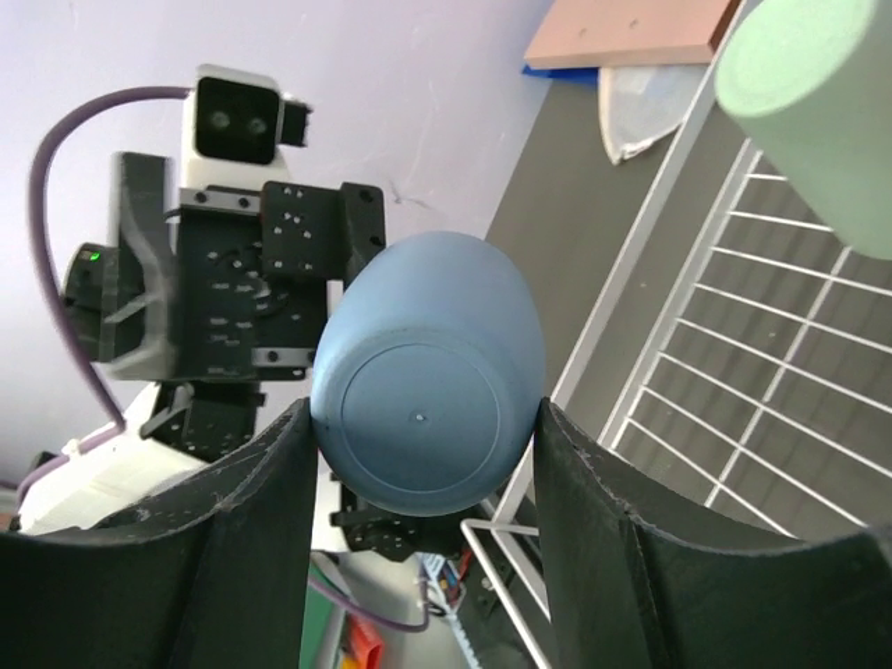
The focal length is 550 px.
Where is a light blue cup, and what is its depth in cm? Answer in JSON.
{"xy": [428, 372], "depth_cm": 12.5}
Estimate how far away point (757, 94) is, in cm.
21.2
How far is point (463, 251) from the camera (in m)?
0.155
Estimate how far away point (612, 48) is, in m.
0.548
